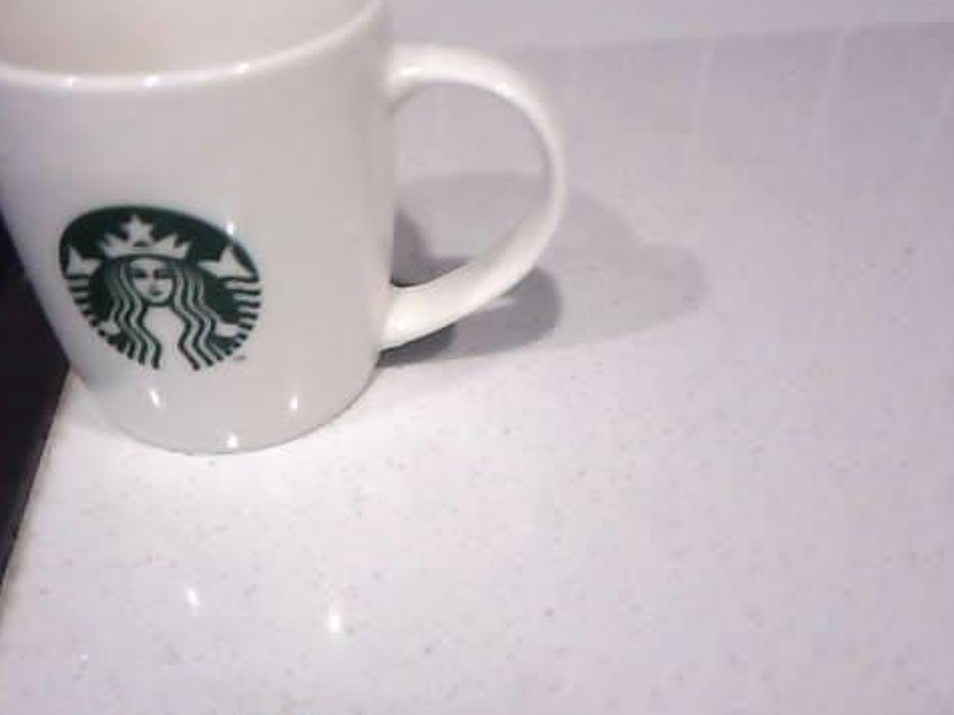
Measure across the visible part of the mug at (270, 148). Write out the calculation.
Physical size ~ 10.2 cm
Edge pixels: (23, 260), (481, 54)
Size in pixels = sqrt((481 - 23)**2 + (260 - 54)**2) = 502 px
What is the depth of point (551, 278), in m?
0.258
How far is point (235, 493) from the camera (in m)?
0.202
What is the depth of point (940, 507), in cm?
19.1
